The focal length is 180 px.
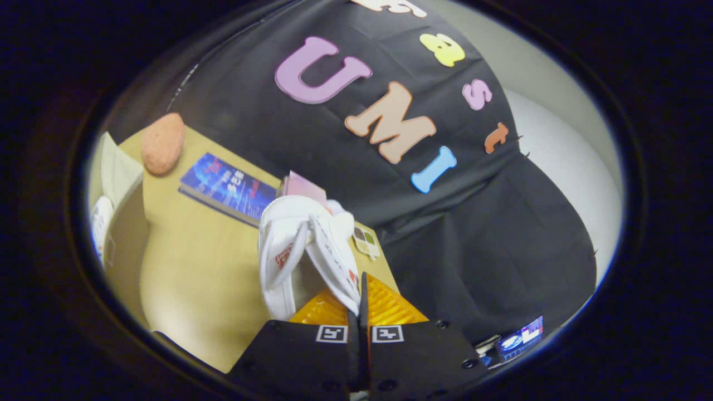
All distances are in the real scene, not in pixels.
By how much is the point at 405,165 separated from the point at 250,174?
0.717 m

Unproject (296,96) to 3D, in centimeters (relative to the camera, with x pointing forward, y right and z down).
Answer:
(54.4, -24.5, -48.8)

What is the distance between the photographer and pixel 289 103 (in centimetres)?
56.2

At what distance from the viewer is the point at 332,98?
59.1cm

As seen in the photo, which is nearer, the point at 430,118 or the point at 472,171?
the point at 430,118

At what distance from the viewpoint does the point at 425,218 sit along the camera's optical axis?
3.705 ft

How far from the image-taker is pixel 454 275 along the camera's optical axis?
35.59 inches

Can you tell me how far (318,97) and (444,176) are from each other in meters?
0.838

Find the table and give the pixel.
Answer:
(189, 267)

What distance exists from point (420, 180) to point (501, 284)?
858mm

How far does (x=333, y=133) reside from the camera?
0.704 meters

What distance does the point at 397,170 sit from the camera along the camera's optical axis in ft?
2.971

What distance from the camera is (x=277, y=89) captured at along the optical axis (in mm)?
499

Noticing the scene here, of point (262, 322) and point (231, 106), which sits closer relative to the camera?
point (262, 322)

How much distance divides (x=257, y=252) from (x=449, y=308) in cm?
103.4

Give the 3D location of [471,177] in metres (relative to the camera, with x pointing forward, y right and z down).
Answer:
(1.023, 0.724, -0.226)

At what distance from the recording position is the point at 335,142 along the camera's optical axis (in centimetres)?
73.2

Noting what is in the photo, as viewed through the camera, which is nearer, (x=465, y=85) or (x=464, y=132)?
(x=465, y=85)
